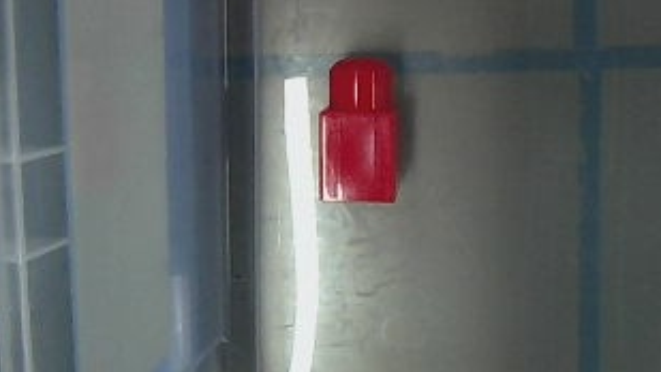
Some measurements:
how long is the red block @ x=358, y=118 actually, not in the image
roughly 0.058 meters
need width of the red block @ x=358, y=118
roughly 0.031 meters
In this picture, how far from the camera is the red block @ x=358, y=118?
roughly 0.395 meters
